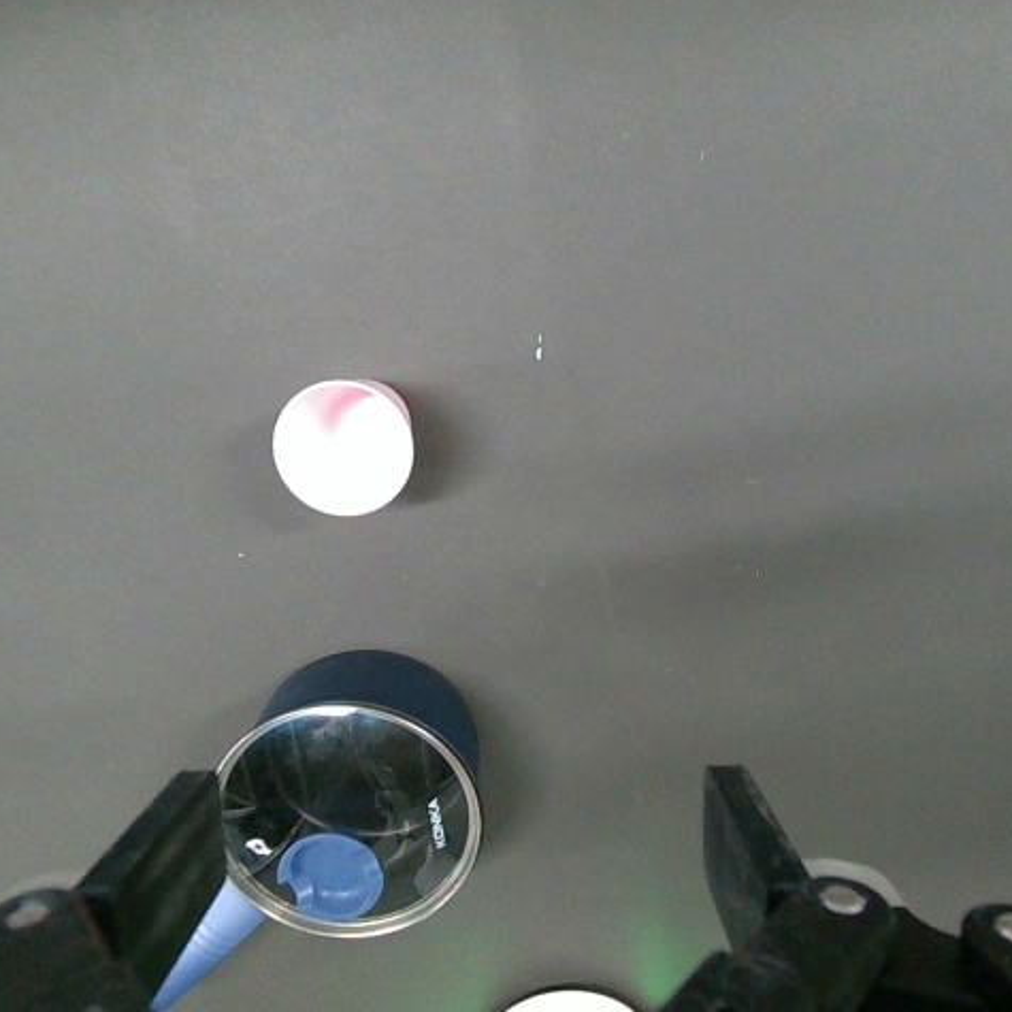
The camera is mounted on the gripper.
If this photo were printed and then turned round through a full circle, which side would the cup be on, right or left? Left.
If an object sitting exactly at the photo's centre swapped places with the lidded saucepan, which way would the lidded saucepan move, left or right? Right.
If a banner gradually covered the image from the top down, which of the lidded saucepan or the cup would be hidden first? The cup.
